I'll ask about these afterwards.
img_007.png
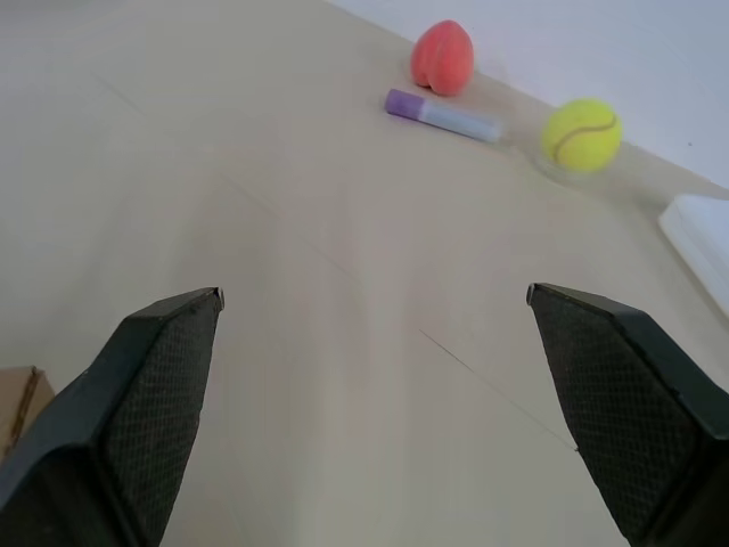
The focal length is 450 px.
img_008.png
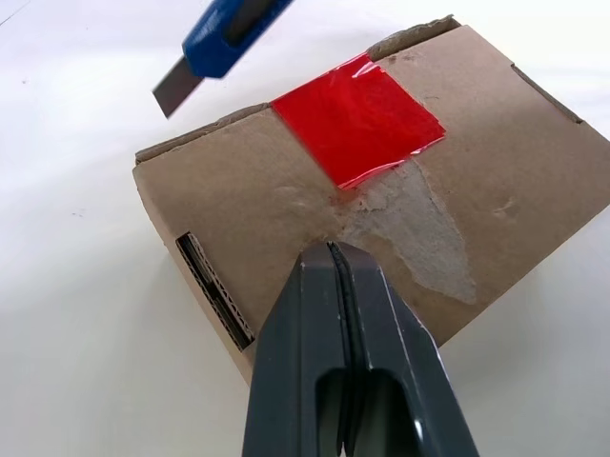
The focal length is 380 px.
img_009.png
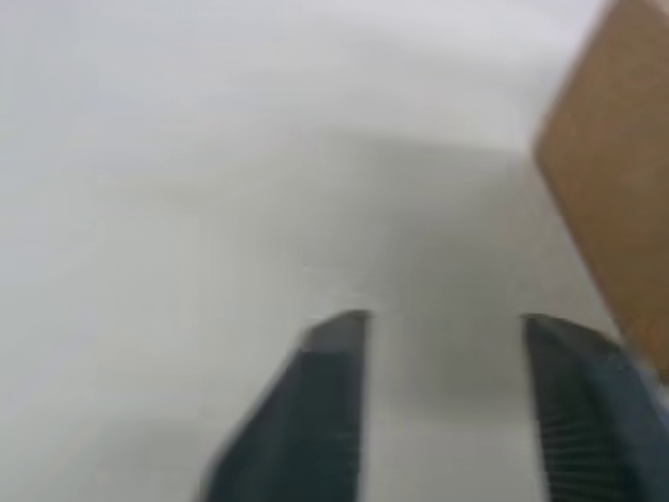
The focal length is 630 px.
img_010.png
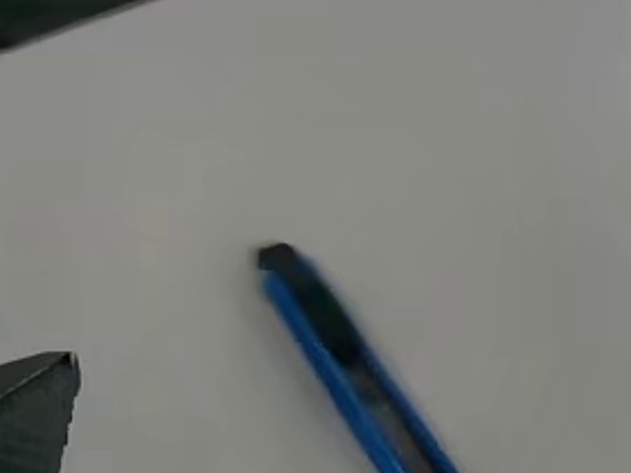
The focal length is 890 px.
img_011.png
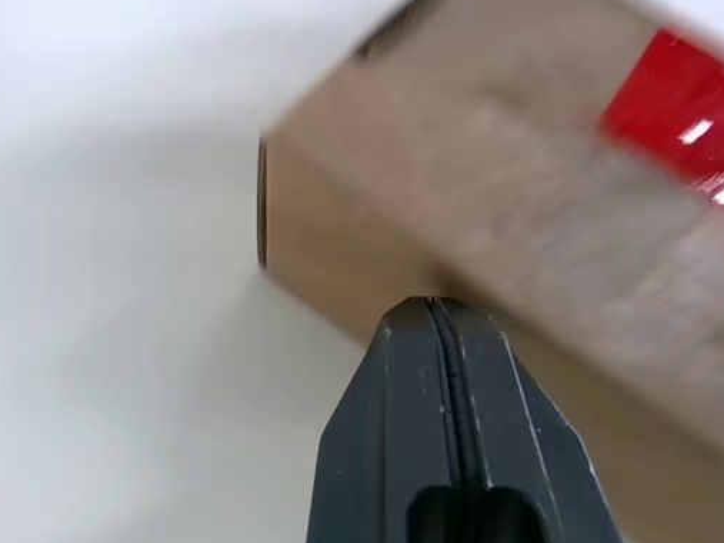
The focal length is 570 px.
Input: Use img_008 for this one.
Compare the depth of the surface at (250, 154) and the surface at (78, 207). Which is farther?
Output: surface at (78, 207)
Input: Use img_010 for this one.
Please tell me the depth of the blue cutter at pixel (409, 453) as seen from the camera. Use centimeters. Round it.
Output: 19
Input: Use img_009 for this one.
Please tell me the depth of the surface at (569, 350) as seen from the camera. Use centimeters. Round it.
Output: 8
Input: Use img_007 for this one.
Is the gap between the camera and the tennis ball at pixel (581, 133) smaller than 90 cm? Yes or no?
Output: yes
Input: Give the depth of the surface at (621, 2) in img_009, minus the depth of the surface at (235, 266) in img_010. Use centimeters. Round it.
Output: -9
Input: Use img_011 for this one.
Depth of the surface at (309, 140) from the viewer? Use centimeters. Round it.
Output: 10
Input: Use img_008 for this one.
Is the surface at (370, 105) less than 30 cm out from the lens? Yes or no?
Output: yes
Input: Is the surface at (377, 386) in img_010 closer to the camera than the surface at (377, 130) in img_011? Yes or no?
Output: no
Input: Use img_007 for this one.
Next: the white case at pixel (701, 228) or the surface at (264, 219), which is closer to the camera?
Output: surface at (264, 219)
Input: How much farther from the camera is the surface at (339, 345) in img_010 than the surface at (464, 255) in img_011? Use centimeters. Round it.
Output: 12
